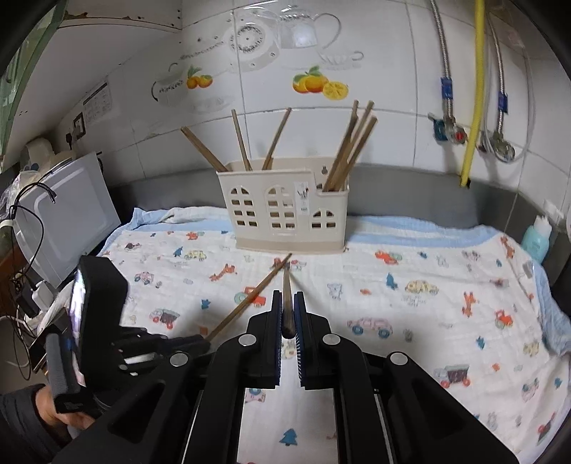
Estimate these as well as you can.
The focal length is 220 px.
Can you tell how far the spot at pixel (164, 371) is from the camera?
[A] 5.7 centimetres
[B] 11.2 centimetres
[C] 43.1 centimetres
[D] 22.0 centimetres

[A] 5.7 centimetres

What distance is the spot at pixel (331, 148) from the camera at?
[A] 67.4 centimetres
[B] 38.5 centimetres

[B] 38.5 centimetres

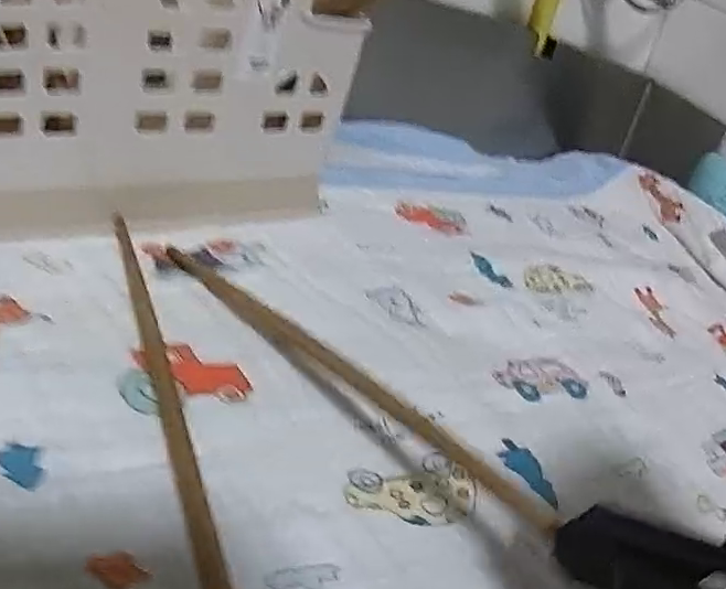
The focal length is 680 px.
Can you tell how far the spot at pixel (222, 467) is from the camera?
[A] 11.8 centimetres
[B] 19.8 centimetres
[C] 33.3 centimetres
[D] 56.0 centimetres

[B] 19.8 centimetres

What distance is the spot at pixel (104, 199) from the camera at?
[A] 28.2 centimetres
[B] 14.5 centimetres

[A] 28.2 centimetres

